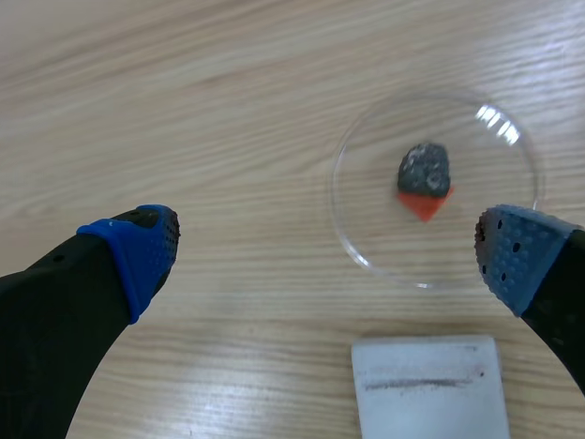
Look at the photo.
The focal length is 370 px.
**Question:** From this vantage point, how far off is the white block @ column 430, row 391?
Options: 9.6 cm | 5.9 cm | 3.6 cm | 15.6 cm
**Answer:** 15.6 cm

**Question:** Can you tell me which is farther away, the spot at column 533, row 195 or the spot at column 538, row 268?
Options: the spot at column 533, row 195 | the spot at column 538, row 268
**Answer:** the spot at column 533, row 195

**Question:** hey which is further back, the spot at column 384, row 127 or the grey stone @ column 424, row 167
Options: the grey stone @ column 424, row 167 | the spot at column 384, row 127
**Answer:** the spot at column 384, row 127

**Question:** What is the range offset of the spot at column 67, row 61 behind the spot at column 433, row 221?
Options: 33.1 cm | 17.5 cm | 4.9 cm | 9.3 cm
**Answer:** 9.3 cm

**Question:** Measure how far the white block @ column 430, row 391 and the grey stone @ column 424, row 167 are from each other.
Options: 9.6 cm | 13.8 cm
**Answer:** 9.6 cm

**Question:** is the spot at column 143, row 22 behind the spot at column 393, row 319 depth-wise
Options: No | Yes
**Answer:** Yes

